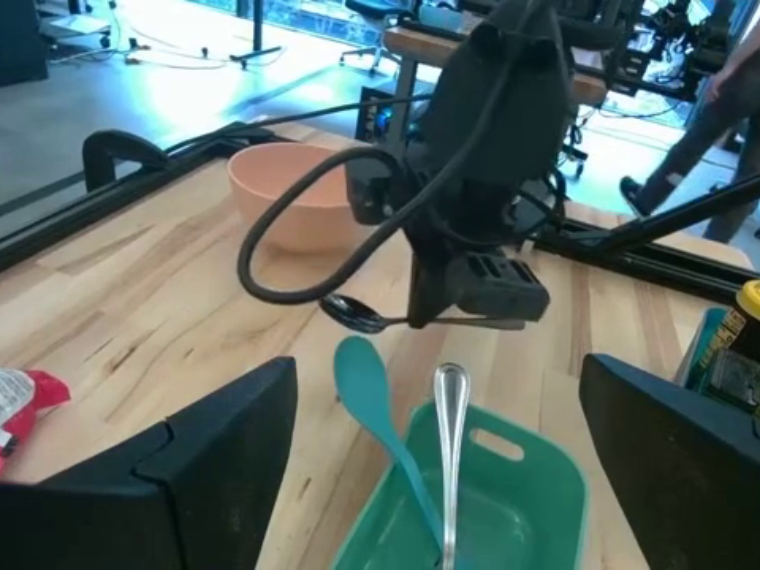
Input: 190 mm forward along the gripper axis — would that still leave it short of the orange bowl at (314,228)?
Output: yes
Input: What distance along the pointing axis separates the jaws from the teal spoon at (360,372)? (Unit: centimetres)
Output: Still 17.6 cm.
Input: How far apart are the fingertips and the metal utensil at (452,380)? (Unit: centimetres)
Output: approx 20.3 cm
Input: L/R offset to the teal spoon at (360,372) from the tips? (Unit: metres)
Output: Roughly 0.035 m to the left.
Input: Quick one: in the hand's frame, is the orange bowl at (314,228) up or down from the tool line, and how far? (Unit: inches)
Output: Move 2.1 in down.
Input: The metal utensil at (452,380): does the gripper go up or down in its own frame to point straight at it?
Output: Move down.
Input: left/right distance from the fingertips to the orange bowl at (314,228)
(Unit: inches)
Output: Around 3.6 in to the left.
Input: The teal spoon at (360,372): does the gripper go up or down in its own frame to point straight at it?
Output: Shift down.
